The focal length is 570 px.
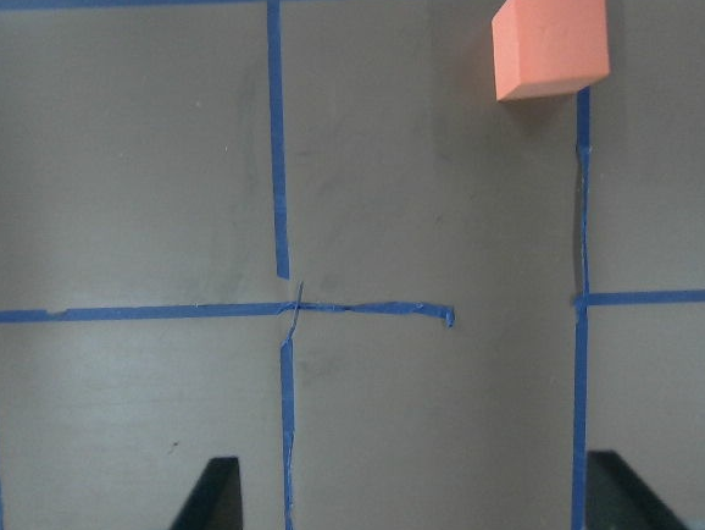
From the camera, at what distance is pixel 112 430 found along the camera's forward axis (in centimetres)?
46.5

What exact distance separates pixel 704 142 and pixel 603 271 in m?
0.126

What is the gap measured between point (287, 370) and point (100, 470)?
17.5cm

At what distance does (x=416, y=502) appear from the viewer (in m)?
0.467

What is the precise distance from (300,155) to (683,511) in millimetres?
430

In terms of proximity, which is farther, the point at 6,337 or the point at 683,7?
the point at 6,337

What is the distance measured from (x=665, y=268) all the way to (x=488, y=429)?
0.191 m

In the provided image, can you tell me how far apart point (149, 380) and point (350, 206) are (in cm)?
21.4

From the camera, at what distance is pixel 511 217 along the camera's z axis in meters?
0.442

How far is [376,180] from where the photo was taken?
44.1 centimetres

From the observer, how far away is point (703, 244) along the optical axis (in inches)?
17.36

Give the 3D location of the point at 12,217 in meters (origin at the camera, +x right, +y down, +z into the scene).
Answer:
(-0.266, -0.037, 0.448)

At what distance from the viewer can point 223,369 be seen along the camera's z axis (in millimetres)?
458

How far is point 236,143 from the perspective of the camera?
0.439 m

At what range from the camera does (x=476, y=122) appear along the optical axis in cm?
43.5

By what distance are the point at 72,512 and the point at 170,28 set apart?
15.61 inches

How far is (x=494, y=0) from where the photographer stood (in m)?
0.424

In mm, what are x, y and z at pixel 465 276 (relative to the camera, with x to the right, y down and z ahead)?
(90, 9, 447)

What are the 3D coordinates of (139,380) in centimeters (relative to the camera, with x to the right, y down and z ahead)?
(-17.1, 9.3, 46.0)
